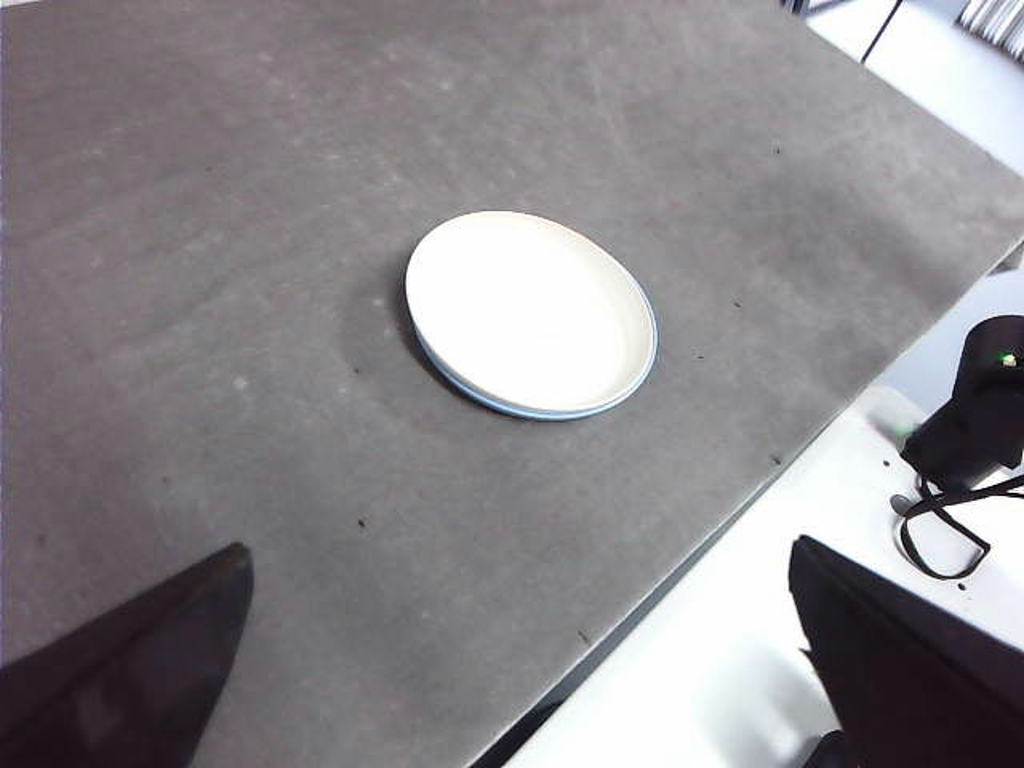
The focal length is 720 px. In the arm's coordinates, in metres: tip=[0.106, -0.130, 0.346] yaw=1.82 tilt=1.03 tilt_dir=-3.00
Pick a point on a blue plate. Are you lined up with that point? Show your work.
Blue plate: pixel (644, 373)
Where the gripper would land, going straight down: below the picture
Offset right in the picture: about 0.146 m
Offset up in the picture: about 0.296 m
Picture right, in the arm's axes = (cos(yaw), sin(yaw)) = (cos(1.82), sin(1.82)) = (-0.247, 0.969)
Picture up, in the arm's axes = (-sin(yaw), cos(yaw)) = (-0.969, -0.247)
Move = offset right * picture right + offset up * picture up = 0.146 * (-0.247, 0.969) + 0.296 * (-0.969, -0.247) = (-0.323, 0.068) m
Goal = tip + move = (0.106, -0.130) + (-0.323, 0.068) = (-0.217, -0.062) m
Length of the move = sqrt((-0.323)^2 + 0.068^2) = 0.330 m
Lined up (within 0.02 m)? 0.330 >= 0.02, so no
